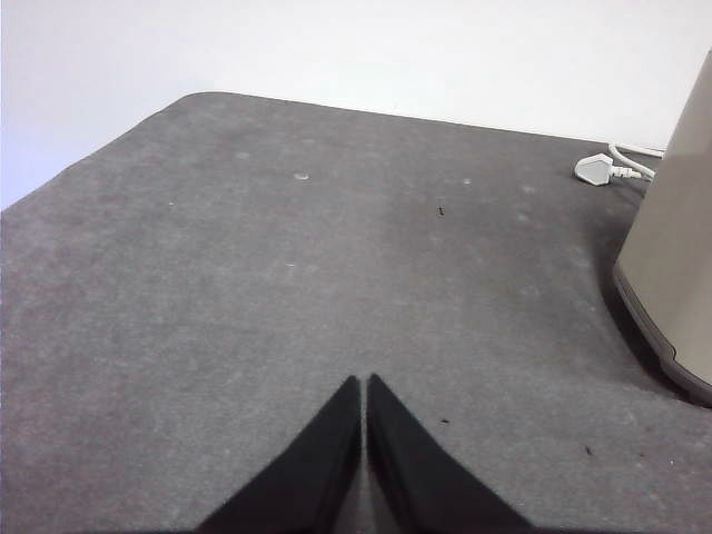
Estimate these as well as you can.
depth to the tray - not found
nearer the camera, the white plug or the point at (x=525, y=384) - the point at (x=525, y=384)
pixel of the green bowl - no green bowl in this image
